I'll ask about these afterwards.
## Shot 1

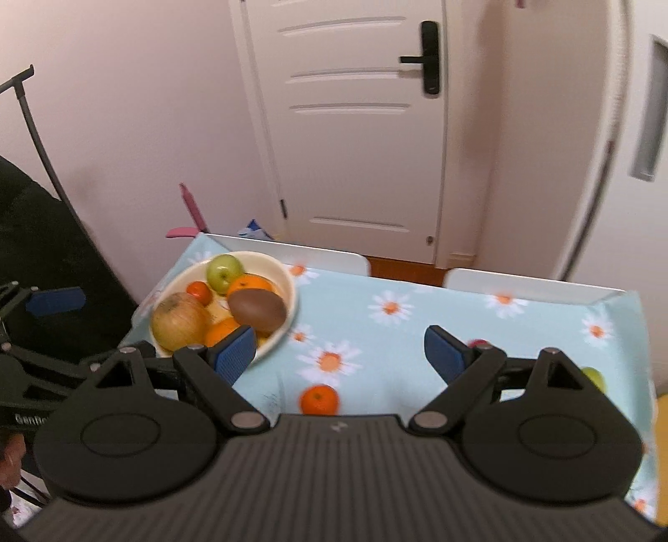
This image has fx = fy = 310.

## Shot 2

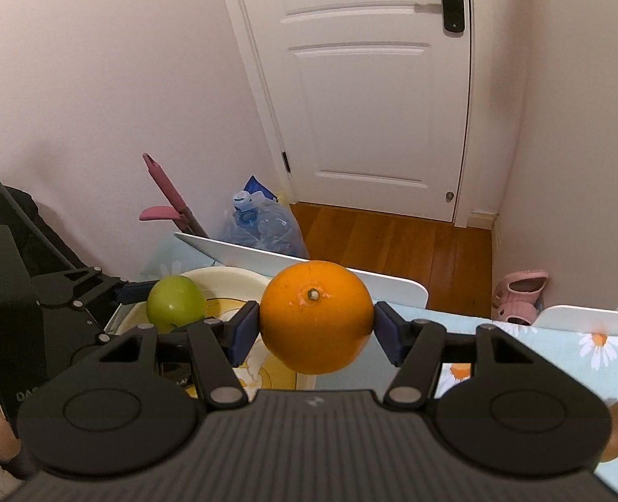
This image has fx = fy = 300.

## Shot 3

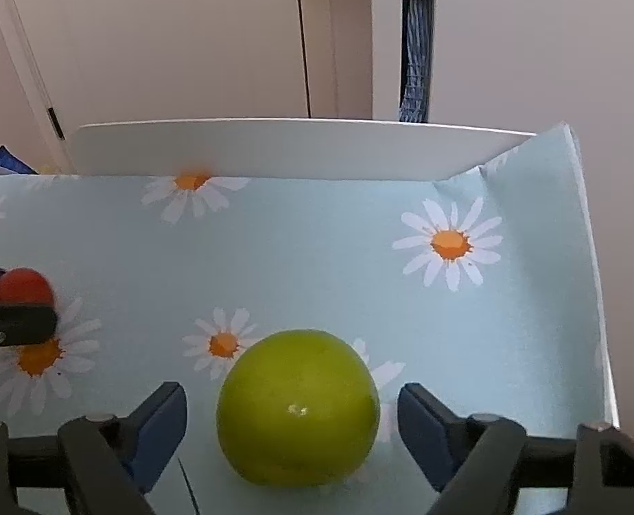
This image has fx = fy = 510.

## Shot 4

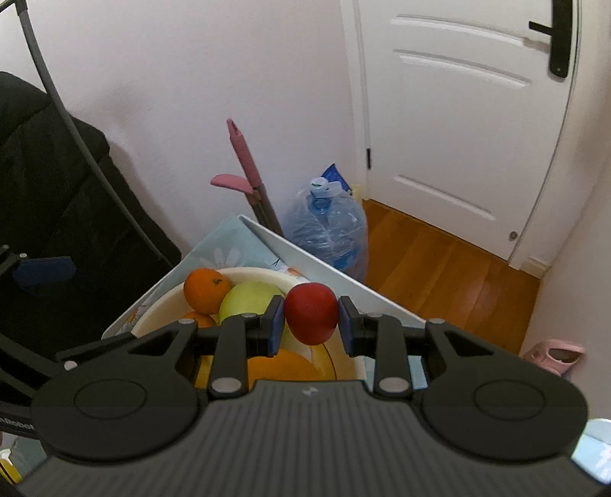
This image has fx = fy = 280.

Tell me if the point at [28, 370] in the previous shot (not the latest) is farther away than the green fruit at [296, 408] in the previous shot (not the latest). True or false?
true
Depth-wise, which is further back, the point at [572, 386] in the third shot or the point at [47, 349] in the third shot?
point at [47, 349] in the third shot
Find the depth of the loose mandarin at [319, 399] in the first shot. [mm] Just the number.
271
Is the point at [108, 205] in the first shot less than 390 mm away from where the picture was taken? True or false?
false
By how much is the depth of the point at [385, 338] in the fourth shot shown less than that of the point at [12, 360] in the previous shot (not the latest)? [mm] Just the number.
126
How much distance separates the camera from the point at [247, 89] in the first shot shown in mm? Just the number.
1166
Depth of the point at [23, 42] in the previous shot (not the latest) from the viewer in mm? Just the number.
1147
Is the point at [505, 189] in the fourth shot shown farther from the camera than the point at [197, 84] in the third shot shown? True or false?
false
